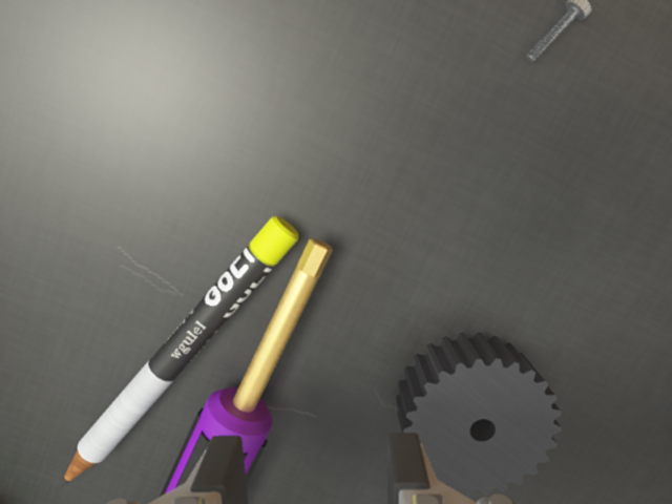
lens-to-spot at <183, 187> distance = 0.158 meters
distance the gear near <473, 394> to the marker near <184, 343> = 0.096 meters
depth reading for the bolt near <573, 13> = 0.141 meters
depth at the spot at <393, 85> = 0.150 meters
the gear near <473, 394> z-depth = 0.155 meters
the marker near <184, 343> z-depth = 0.160 meters
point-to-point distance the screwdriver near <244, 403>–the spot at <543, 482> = 0.122 meters
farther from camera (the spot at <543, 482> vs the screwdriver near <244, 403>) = The spot at <543, 482>
